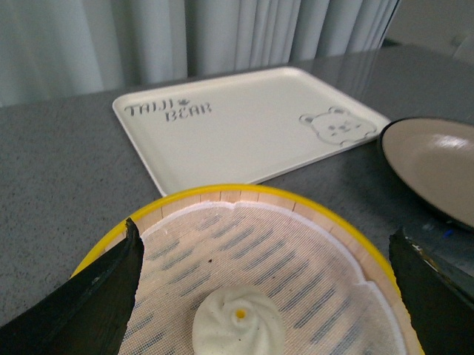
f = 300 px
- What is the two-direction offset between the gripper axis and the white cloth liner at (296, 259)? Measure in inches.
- It's 1.6 in to the right and 4.4 in down in the gripper's frame.
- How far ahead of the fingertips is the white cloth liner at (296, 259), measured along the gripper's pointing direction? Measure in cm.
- About 10.5 cm, forward only.
